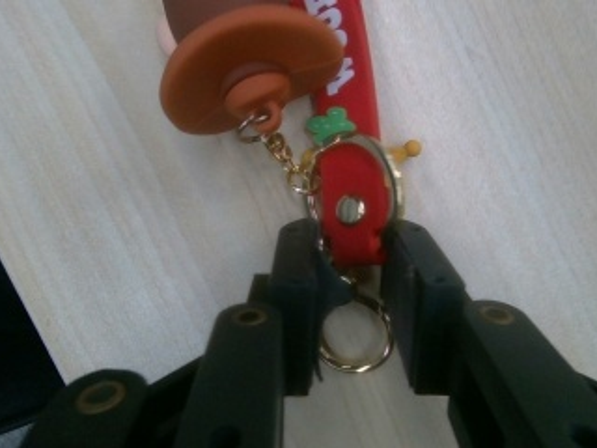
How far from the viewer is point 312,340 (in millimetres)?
73

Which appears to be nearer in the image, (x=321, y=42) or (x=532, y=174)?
(x=321, y=42)

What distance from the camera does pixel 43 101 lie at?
0.383 feet

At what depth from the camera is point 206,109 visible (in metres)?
0.091

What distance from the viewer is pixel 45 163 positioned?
11.8 cm

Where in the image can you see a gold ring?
(353, 340)

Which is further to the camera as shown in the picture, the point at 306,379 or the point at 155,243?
the point at 155,243

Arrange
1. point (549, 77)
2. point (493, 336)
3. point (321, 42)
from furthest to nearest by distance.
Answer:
1. point (549, 77)
2. point (321, 42)
3. point (493, 336)

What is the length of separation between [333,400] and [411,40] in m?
0.103

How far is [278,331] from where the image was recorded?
6.4 centimetres

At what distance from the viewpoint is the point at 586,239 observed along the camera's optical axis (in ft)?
0.351

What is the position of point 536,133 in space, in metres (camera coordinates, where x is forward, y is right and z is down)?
(0.106, 0.064, -0.024)

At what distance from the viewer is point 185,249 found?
117 millimetres

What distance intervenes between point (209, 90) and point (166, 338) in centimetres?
7.3

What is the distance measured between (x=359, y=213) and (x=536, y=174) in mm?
56

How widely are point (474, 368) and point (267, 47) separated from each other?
0.069 meters

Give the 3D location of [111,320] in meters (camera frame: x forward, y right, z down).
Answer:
(0.120, -0.055, 0.028)

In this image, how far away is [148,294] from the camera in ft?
0.389
